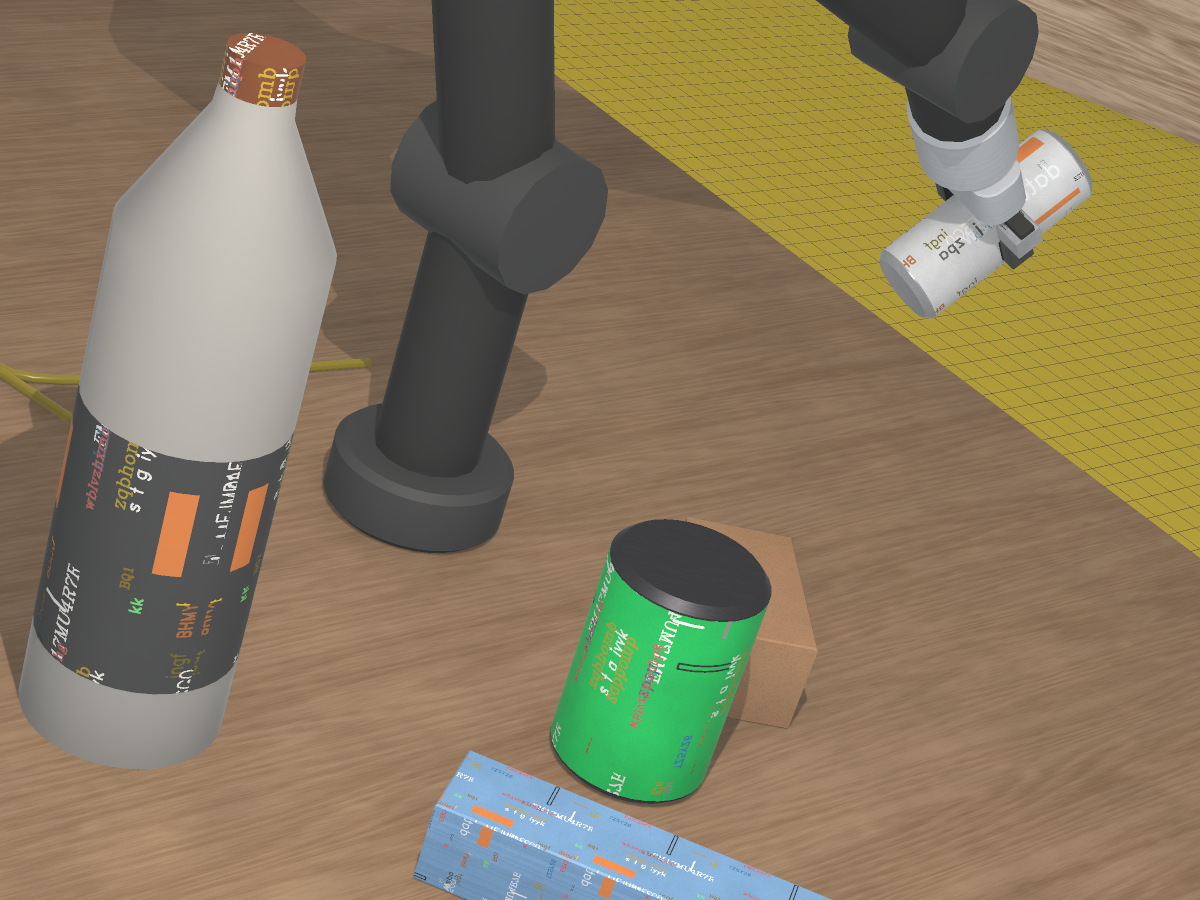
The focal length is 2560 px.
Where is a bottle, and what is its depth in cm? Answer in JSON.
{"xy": [182, 427], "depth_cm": 98.8}
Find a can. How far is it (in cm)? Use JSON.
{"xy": [972, 243], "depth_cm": 157.3}
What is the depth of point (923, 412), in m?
1.559
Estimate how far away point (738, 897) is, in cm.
104.3
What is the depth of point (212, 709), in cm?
108.3
